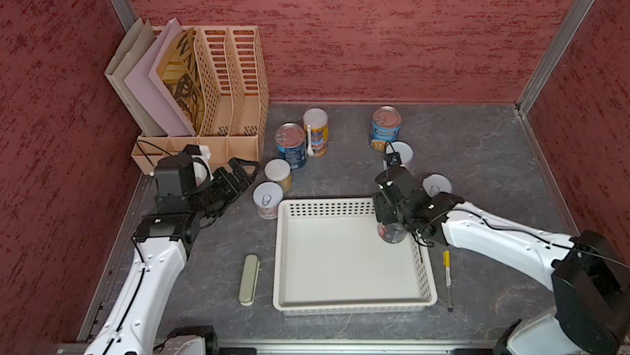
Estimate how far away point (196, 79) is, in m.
1.074
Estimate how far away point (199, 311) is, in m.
0.825
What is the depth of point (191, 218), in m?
0.603
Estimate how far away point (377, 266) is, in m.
0.894
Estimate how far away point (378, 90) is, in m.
1.233
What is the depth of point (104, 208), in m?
0.931
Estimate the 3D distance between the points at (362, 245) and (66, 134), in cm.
70.6
